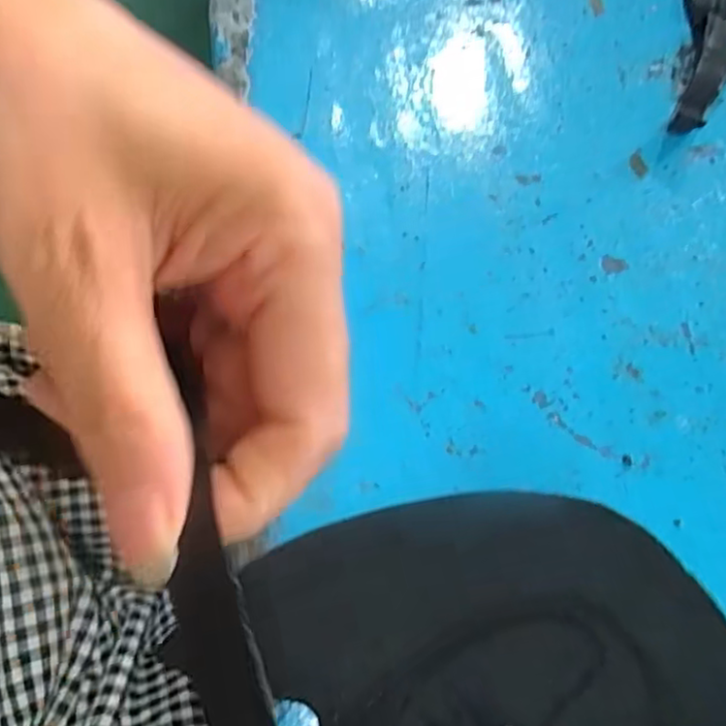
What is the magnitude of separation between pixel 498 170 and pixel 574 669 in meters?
0.202

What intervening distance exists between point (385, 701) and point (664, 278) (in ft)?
0.662

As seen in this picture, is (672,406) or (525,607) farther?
(672,406)

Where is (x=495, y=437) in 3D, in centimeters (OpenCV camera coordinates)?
(5.0, 2.8, 26.2)

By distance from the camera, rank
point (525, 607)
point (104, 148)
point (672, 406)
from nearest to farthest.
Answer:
point (104, 148) → point (525, 607) → point (672, 406)

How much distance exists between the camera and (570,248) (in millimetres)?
291

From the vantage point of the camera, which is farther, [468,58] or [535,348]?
[468,58]

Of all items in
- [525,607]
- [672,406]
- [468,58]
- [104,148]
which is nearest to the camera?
[104,148]

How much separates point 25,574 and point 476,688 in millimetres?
215

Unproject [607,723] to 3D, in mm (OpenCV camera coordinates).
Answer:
(79, 117, 232)

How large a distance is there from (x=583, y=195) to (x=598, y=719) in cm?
20.5

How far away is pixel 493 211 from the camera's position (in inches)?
11.60

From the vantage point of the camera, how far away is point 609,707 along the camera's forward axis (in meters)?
0.233

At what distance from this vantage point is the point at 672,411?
0.273 meters

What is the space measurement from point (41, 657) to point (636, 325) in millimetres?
304

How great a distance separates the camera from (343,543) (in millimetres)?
244

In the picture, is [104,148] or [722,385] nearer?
[104,148]

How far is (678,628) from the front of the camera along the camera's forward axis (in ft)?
0.808

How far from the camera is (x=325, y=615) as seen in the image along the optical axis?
9.23 inches

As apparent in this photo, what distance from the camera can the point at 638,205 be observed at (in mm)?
303

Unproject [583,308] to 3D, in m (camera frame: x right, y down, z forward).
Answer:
(0.092, -0.023, 0.283)

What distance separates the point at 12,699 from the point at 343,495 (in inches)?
7.06

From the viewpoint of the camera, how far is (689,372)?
279 mm
